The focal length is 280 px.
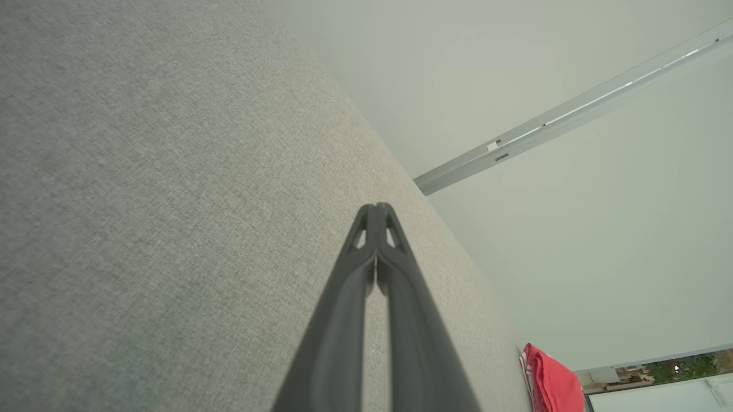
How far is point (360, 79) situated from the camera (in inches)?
26.62

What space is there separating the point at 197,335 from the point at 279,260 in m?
0.061

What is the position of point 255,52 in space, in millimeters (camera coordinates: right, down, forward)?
(-103, -133, 255)

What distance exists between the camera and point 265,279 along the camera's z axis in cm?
17.0

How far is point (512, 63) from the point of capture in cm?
60.4

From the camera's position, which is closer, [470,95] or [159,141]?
[159,141]

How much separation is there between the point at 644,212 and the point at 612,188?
0.125 meters

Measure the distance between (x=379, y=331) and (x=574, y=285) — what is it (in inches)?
39.60

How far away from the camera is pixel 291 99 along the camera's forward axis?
268 mm

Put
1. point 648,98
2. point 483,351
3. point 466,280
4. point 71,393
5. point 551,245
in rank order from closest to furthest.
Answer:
point 71,393
point 483,351
point 466,280
point 648,98
point 551,245

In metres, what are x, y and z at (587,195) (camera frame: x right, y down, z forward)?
(0.600, -0.003, 0.743)

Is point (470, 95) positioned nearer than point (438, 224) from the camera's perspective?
No

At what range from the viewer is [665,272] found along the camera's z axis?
79.7 cm

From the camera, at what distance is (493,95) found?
2.131 feet

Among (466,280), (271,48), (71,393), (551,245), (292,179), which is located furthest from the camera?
(551,245)

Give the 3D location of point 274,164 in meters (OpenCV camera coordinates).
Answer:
(-0.070, -0.025, 0.213)

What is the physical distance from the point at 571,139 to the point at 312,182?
28.06 inches

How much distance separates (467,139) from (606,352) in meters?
1.137

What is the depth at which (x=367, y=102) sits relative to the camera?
0.707 meters

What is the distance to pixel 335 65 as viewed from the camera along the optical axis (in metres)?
0.665

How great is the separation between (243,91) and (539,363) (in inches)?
24.08

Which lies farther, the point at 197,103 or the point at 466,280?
the point at 466,280

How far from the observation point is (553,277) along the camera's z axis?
3.037ft
